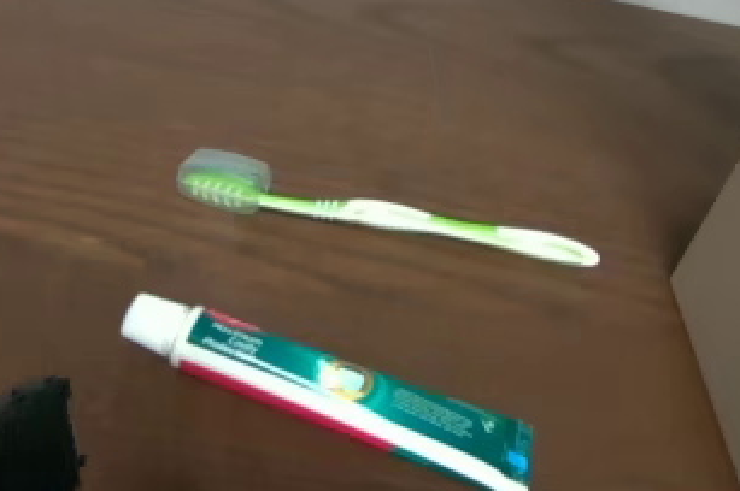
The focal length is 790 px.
Which way should I push the small white-capped toothpaste tube at x=403, y=419 to get it closer to the green-and-white plastic toothbrush at x=225, y=179: left or right, from the camera's view?
left
If a person described the green-and-white plastic toothbrush at x=225, y=179 as being to the left of the small white-capped toothpaste tube at x=403, y=419 here, did they make an error?
no
